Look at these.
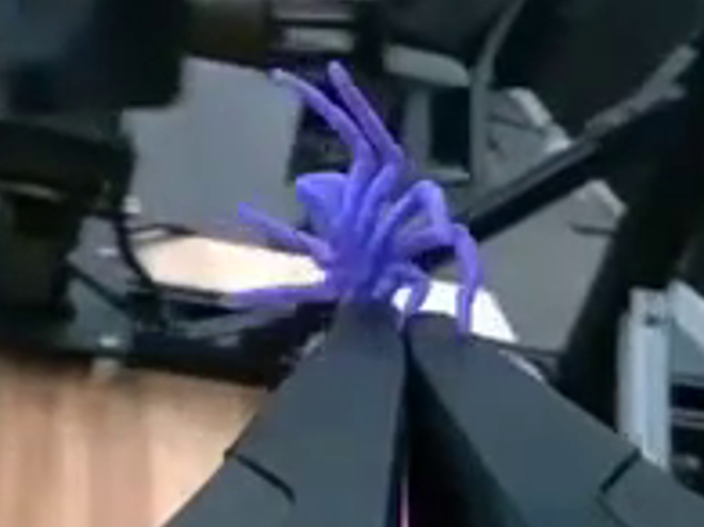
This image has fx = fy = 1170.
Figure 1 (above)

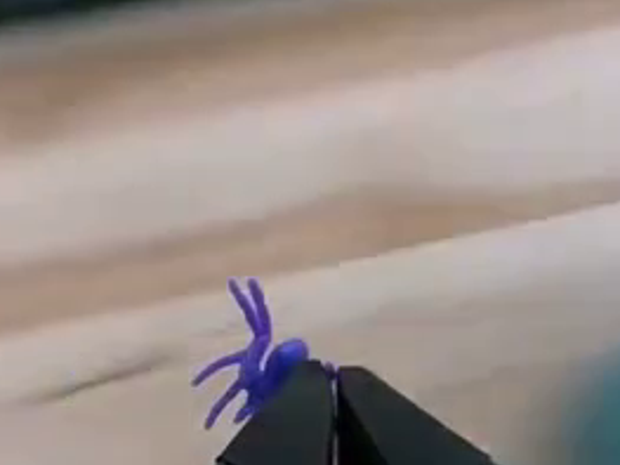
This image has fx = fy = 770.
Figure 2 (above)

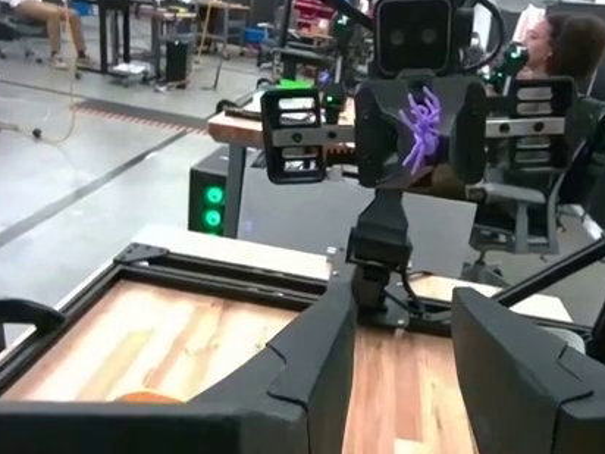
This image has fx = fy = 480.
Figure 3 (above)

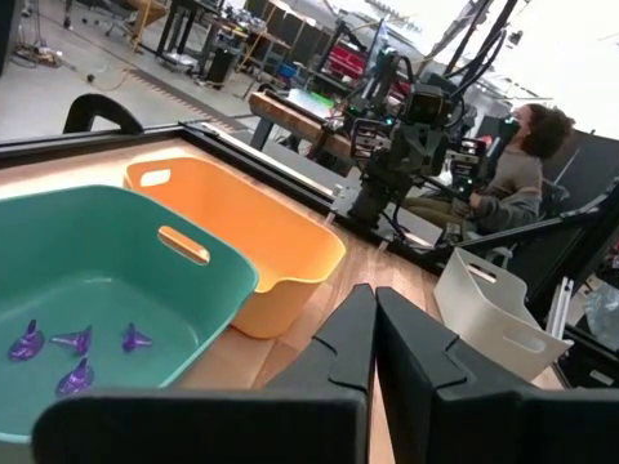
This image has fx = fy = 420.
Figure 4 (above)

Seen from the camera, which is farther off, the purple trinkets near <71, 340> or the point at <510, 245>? the point at <510, 245>
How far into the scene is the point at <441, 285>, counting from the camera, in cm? 64.3 cm
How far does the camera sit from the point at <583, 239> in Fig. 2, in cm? 24.6 cm
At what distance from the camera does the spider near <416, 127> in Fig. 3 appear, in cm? 22.2 cm
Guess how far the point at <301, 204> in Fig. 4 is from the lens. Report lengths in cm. 75.5 cm
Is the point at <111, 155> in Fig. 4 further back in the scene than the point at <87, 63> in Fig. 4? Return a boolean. false
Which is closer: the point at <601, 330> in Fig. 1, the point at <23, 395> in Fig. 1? the point at <23, 395> in Fig. 1
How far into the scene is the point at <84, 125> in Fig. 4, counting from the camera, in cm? 62.1 cm
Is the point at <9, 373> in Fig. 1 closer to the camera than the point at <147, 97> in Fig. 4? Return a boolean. true
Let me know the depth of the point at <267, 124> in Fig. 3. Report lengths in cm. 29.3 cm
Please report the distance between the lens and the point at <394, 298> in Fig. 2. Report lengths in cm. 23.4 cm
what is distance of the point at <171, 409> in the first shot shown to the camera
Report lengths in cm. 66.8 cm
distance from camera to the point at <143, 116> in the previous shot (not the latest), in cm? 484.6 cm
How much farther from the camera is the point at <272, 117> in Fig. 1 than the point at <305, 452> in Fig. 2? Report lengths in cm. 161.0 cm
